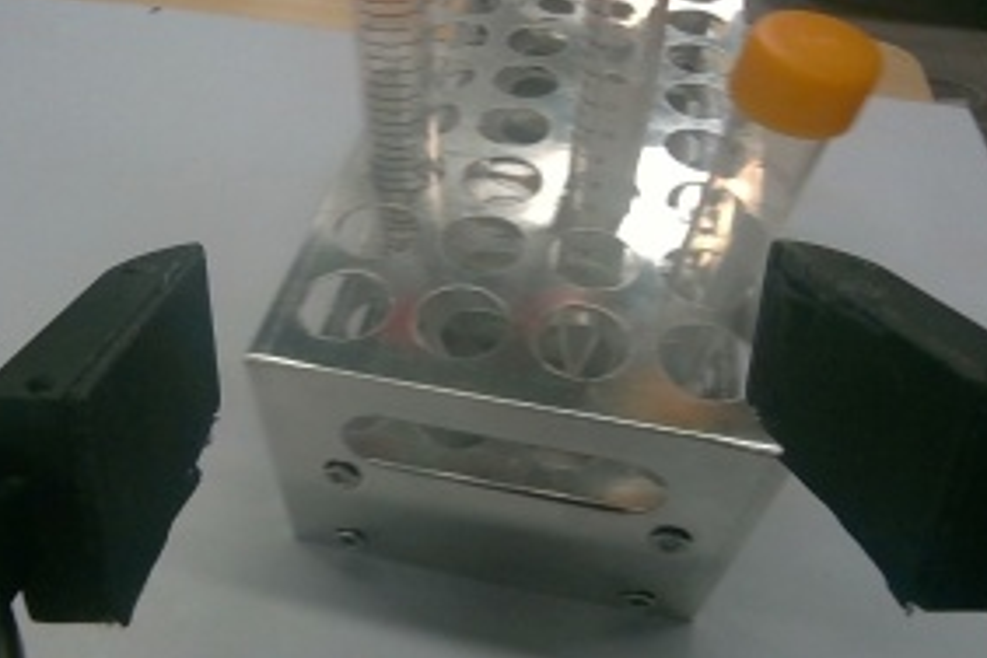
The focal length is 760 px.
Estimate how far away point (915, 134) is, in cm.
32.6
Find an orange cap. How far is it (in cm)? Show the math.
Location: (810, 64)
Edges: (743, 46), (864, 101)
Size in the image = sqrt((864 - 743)**2 + (101 - 46)**2) = 133 px
True size ~ 2.0 cm
Distance = focal length * true size / size in the image = 760 * 2.0 / 133 = 11.4 cm
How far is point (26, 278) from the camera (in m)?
0.263
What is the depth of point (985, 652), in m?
0.178
